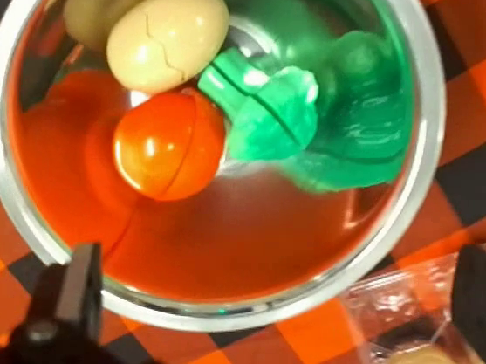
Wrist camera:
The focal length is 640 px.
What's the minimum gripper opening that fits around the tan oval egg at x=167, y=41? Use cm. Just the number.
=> 4.4
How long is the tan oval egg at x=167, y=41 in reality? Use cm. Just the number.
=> 6.4
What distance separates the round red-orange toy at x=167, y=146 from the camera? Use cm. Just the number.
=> 32.3
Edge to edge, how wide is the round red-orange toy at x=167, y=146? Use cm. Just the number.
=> 5.9
